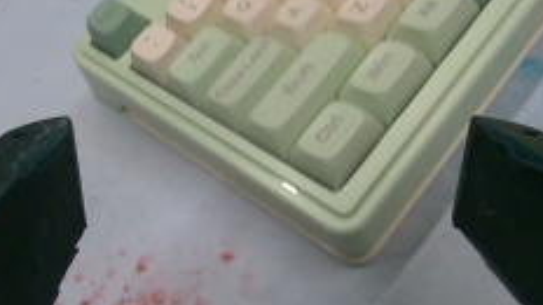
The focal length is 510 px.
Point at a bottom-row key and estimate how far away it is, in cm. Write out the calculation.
Pixel: (329, 130)
Opposite edges: (310, 175), (360, 109)
Size in pixels = sqrt((360 - 310)^2 + (175 - 109)^2) = 83 px
Physical size ≈ 2.2 cm
Distance from the camera = focal length * physical size / size in pixels = 510 * 2.2 / 83 = 13.5 cm
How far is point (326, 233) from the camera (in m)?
0.137
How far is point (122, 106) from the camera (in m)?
0.210
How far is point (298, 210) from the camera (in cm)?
13.9
